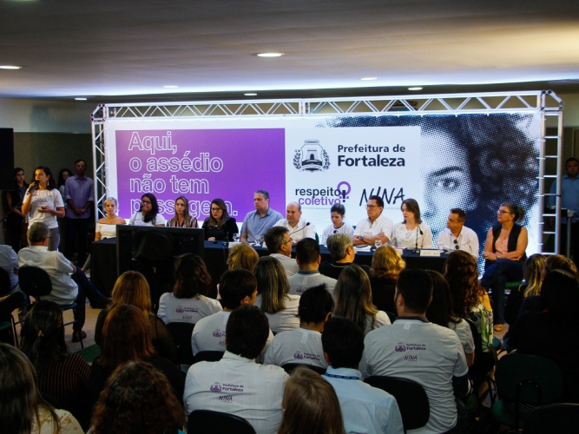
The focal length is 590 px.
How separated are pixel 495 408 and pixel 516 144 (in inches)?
199

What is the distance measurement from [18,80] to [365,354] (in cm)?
643

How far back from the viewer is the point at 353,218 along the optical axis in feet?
27.9

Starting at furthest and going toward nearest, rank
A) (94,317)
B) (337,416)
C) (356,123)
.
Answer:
(356,123) → (94,317) → (337,416)

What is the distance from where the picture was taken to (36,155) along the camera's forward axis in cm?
1130

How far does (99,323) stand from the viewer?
11.6ft

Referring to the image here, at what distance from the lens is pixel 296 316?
12.3 ft

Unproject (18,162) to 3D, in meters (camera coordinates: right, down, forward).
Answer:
(-5.07, -1.02, 11.02)

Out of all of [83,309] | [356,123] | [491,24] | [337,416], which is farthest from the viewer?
[356,123]

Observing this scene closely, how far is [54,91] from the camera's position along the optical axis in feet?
30.0

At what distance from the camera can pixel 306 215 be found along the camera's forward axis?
8.76 metres

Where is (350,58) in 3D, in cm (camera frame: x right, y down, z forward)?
(59, -154, 577)

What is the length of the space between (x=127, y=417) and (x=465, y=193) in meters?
6.92

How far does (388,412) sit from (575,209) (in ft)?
26.8

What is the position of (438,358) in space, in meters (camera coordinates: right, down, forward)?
(0.68, 0.65, 2.73)

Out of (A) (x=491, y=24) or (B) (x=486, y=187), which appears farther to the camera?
(B) (x=486, y=187)

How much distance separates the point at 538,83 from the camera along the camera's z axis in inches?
355

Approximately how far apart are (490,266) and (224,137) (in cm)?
448

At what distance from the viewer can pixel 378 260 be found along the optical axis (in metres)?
4.29

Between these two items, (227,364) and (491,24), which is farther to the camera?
(491,24)

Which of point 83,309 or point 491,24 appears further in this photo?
point 83,309

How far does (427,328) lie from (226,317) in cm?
115

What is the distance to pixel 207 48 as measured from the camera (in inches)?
196
